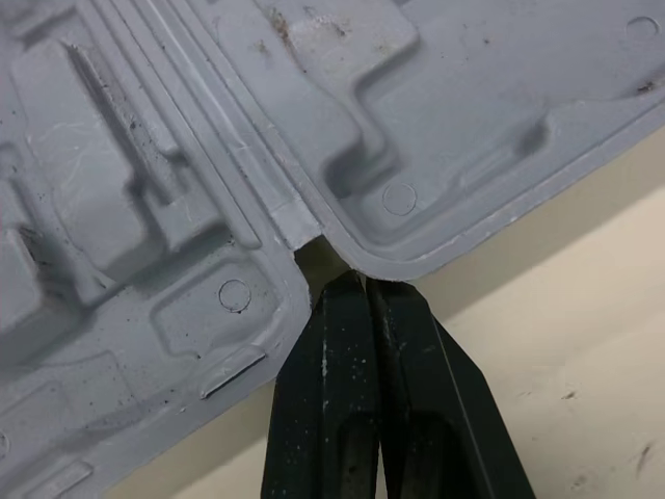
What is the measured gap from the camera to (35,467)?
0.094m

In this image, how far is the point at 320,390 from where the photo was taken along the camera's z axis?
61mm

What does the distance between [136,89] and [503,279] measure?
0.107 m

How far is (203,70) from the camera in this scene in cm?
9.8

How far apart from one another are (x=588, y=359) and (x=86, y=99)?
0.144m

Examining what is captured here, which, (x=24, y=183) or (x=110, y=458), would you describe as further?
(x=24, y=183)

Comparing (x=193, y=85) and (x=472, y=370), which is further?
(x=193, y=85)

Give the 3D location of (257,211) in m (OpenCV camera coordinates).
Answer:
(-0.017, -0.009, 0.089)

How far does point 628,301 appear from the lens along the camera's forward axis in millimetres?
105

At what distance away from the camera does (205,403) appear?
0.275 feet

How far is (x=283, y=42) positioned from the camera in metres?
0.101

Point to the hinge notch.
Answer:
(307,244)

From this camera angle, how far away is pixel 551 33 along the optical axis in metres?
0.102

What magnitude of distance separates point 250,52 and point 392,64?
0.036 m

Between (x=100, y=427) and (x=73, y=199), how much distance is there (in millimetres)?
57

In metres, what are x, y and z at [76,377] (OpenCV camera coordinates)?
(-0.065, 0.031, 0.103)

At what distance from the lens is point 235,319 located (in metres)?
0.100
